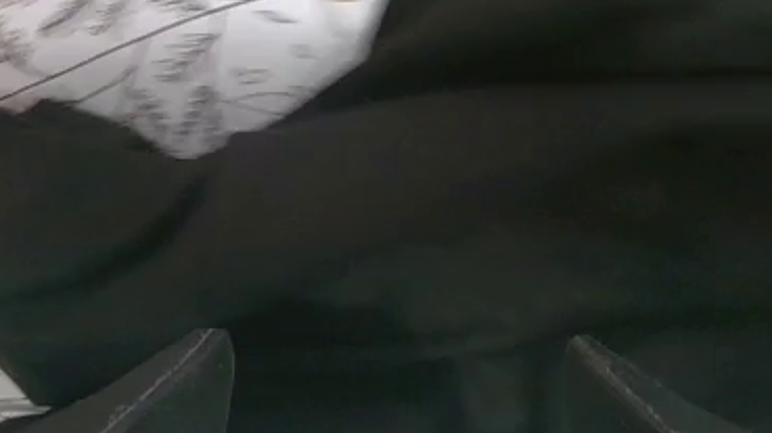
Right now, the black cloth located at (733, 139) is 0.09 meters from the gripper tips.
